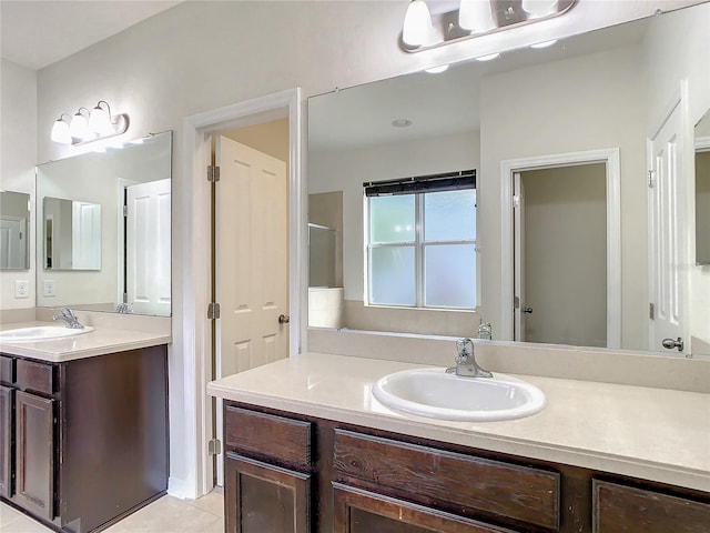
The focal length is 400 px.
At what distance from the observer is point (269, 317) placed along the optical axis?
8.37ft

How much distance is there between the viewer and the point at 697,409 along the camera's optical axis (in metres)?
1.02

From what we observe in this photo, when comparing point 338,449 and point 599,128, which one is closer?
point 338,449

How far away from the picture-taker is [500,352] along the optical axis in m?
1.42

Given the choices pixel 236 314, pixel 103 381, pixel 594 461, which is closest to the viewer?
pixel 594 461

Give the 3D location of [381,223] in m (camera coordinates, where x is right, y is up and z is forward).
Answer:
(0.11, 0.18, 1.68)

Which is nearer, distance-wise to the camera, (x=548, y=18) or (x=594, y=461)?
(x=594, y=461)

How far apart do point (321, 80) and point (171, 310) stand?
4.70 ft

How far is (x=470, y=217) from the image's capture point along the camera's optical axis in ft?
4.93

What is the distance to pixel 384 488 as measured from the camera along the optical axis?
1021mm

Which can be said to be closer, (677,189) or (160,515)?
(677,189)

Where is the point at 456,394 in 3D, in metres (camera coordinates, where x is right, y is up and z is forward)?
(0.34, -0.43, 1.31)

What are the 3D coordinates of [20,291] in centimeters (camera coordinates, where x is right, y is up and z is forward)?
(-232, -17, 274)

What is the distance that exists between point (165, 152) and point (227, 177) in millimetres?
363

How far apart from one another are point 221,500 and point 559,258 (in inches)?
80.3

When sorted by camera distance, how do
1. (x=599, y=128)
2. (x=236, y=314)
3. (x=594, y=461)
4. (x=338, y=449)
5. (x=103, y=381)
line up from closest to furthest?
(x=594, y=461) → (x=338, y=449) → (x=599, y=128) → (x=103, y=381) → (x=236, y=314)

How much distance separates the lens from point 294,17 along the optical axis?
180 cm

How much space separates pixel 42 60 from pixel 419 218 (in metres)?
2.90

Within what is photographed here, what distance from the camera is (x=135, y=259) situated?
238cm

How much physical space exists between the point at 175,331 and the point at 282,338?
72 centimetres

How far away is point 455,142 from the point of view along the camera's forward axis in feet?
4.99

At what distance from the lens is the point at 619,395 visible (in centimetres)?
113

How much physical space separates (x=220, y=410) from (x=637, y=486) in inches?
77.1
